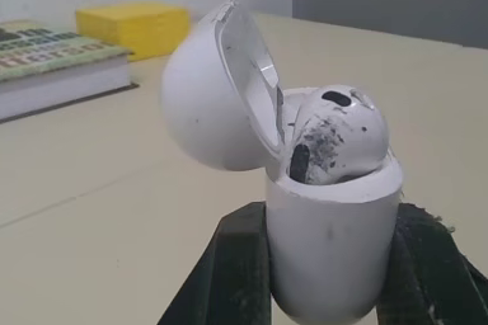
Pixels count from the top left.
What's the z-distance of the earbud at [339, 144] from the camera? The camera is 7.1 cm from the earbud at [339, 144].
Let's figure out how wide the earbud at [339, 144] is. I'd put it at 1.4 cm.
